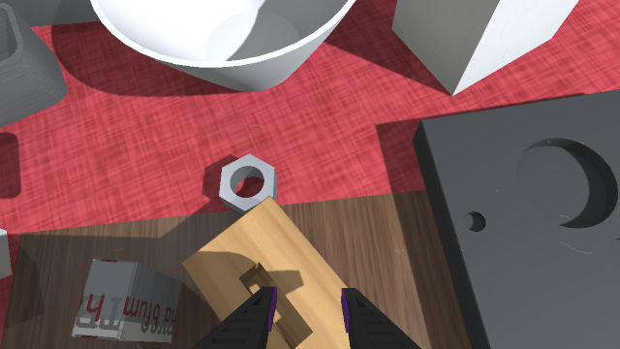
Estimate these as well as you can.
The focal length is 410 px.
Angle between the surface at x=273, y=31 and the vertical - 90 degrees
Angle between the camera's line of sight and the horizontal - 67 degrees
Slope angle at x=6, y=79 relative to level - 90 degrees
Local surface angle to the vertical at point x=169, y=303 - 0 degrees
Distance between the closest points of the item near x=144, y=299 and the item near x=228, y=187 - 41 millimetres
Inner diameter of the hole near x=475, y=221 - 9 millimetres
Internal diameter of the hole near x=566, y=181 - 43 millimetres
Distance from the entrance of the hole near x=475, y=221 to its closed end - 4 millimetres
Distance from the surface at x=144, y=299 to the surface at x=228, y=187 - 63 millimetres
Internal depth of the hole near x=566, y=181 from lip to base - 8 millimetres
